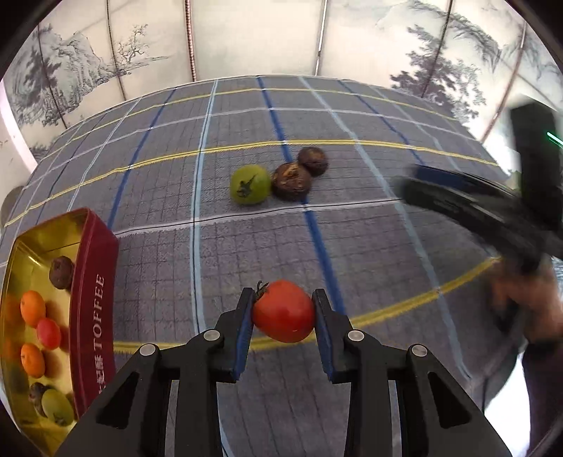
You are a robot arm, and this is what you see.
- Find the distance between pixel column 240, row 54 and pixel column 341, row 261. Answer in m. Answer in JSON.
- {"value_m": 0.851}
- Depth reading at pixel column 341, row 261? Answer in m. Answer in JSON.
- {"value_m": 0.179}
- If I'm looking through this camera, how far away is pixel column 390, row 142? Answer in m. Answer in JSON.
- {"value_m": 0.296}
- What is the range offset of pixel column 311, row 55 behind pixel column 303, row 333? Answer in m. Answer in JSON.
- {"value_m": 0.517}
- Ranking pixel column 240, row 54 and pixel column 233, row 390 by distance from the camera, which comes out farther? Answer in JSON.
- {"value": "pixel column 240, row 54"}
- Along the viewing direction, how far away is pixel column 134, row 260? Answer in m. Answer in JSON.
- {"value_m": 0.166}
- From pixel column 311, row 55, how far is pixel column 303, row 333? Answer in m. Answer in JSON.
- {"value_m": 0.926}
